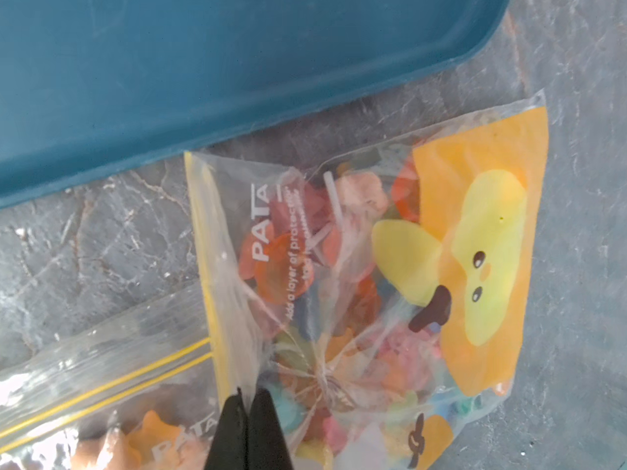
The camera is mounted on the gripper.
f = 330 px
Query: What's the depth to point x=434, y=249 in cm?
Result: 16.1 cm
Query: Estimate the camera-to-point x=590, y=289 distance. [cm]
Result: 31.1 cm
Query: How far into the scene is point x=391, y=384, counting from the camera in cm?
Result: 16.2 cm
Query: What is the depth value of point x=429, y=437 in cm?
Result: 19.0 cm
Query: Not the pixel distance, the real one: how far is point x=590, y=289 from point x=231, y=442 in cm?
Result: 33.0 cm
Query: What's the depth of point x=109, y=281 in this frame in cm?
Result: 9.8 cm
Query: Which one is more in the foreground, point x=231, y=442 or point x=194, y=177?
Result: point x=231, y=442
